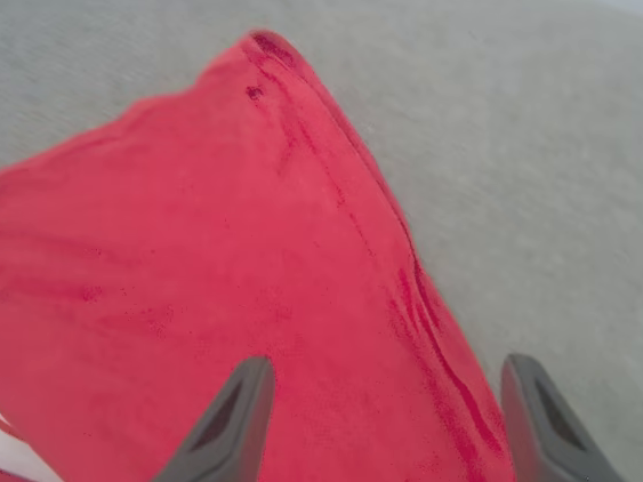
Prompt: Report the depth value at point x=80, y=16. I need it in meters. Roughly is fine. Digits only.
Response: 0.34

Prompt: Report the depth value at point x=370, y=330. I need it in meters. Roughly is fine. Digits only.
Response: 0.22

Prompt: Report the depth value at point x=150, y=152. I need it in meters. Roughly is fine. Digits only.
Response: 0.28

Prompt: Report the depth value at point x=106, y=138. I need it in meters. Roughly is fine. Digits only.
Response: 0.29

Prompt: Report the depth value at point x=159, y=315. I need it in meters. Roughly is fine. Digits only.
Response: 0.24

